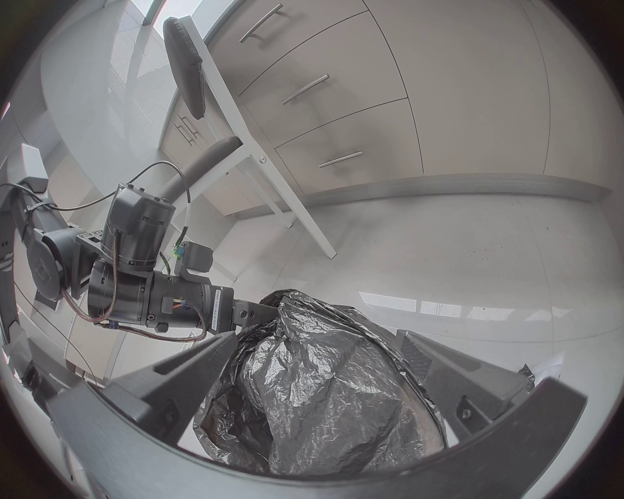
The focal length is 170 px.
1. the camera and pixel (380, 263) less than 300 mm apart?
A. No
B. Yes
A. No
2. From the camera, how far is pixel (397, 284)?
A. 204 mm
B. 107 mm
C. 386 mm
C. 386 mm
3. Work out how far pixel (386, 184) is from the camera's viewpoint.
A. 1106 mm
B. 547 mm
B. 547 mm
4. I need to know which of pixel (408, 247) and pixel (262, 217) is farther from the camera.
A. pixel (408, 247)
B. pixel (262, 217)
B. pixel (262, 217)
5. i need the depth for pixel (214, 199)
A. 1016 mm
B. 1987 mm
A. 1016 mm
